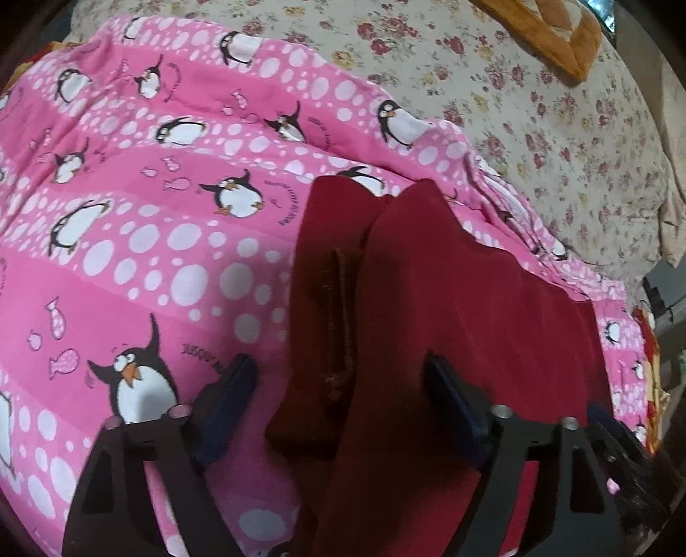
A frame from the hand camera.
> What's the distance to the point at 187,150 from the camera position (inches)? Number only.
7.0
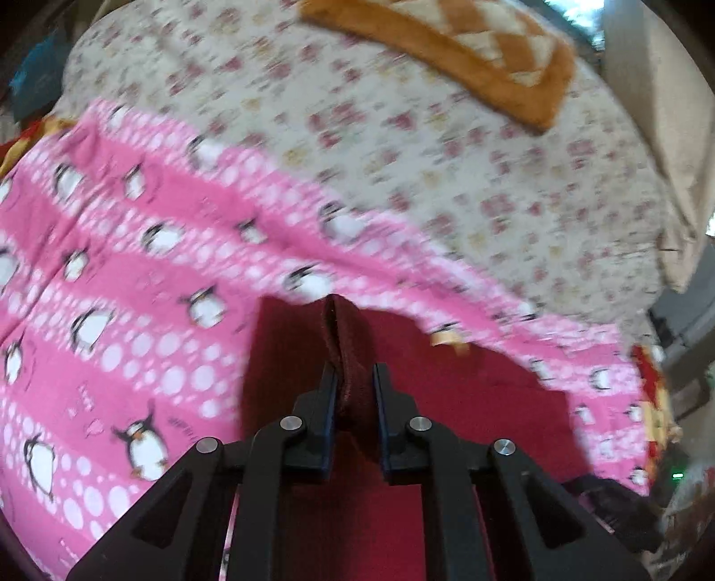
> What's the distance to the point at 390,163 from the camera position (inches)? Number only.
12.2
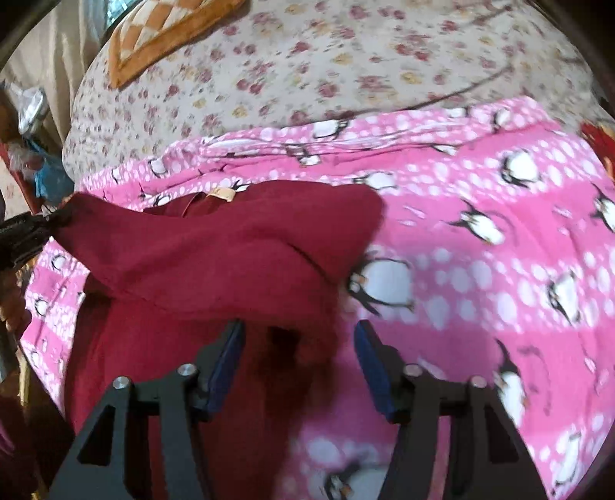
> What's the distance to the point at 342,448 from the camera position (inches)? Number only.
3.9
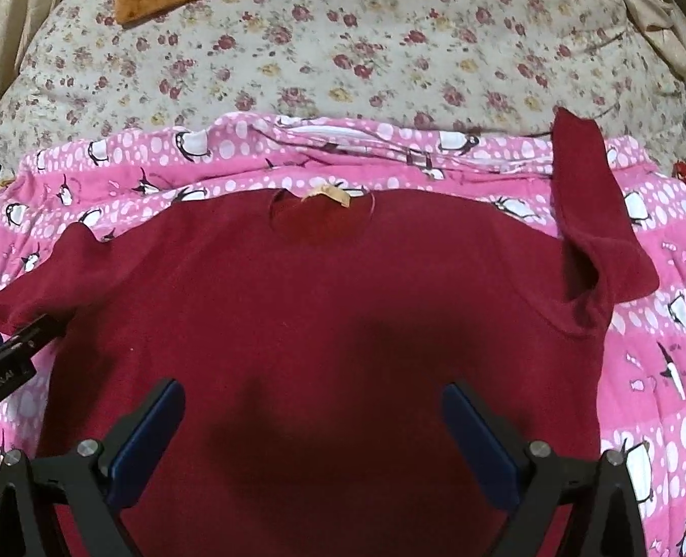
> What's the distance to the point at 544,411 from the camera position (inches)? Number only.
5.2
